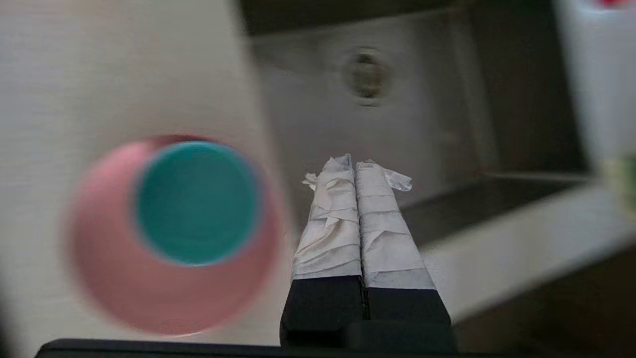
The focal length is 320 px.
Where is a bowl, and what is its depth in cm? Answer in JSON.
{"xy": [199, 202], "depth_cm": 31.3}
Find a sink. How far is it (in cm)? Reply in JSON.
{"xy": [423, 124], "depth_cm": 67.6}
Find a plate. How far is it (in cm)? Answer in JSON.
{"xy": [149, 293], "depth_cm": 31.7}
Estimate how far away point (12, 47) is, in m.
0.292
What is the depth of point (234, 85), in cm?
35.3
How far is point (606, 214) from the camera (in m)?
0.531
